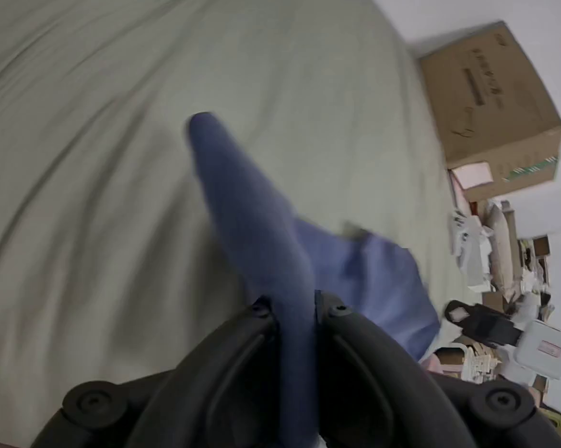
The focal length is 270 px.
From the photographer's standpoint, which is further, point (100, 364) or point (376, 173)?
point (376, 173)

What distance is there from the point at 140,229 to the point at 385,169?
40.9 centimetres

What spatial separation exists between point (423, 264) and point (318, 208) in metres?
0.340

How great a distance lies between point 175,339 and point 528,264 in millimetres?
2762

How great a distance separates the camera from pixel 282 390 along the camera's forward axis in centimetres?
8.6

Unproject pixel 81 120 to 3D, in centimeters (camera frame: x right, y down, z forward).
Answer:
(-13.7, -6.4, 14.4)

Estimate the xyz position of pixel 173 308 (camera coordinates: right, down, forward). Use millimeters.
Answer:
(-74, 61, 178)

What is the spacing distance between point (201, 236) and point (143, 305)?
2.62 inches

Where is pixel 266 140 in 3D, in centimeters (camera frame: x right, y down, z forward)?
(-1.4, -8.3, 26.3)

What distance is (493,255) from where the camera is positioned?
108.0cm

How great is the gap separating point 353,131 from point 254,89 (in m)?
0.193

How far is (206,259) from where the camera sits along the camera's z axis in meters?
0.202

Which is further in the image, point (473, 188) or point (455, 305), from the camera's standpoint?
point (473, 188)

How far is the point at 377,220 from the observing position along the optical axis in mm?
397

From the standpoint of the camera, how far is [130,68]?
0.170m

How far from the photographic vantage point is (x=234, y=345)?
0.252 ft

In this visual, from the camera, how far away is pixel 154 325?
0.544ft

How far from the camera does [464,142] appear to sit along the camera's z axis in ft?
2.703

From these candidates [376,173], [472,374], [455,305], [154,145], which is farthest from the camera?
[472,374]

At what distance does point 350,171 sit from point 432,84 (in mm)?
980

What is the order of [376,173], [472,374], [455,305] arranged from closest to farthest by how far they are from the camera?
[455,305] → [376,173] → [472,374]

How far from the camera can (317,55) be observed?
1.186 feet

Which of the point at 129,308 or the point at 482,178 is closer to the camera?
the point at 129,308
